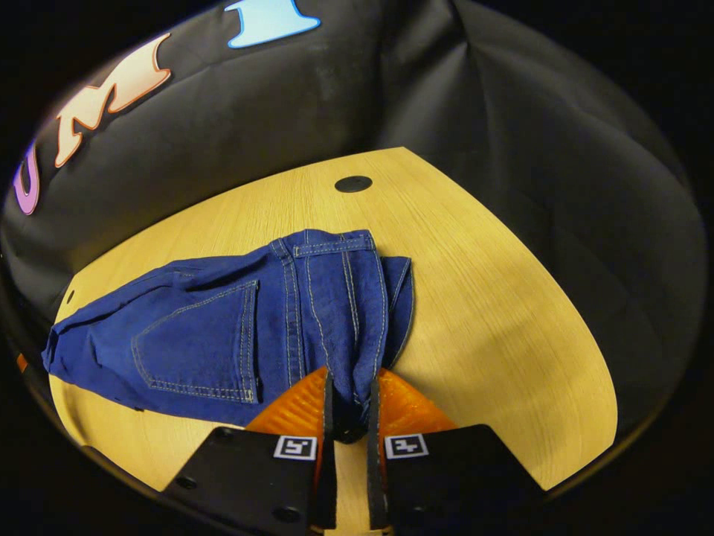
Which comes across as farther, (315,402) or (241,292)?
(241,292)

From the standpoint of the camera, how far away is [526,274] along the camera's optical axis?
189 mm

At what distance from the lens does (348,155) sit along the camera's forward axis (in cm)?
42.9

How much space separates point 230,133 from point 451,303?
1.446 feet

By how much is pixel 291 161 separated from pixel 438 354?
43.5cm

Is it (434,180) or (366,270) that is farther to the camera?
(434,180)

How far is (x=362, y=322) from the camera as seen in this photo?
0.515 feet

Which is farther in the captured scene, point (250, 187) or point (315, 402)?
point (250, 187)

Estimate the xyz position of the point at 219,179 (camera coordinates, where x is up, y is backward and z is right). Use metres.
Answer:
(0.194, -0.374, -0.260)

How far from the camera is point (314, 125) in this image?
361mm

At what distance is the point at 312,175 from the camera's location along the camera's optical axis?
14.95 inches

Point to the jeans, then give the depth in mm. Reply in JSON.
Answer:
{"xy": [226, 327], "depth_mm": 165}

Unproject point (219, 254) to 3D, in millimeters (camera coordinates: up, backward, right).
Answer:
(21, -266, -173)

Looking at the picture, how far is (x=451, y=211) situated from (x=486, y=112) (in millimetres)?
369

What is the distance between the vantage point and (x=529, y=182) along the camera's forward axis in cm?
36.9

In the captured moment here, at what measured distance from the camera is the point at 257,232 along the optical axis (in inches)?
11.16

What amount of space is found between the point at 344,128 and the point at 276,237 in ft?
0.966

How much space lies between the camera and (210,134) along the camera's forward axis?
29.6cm
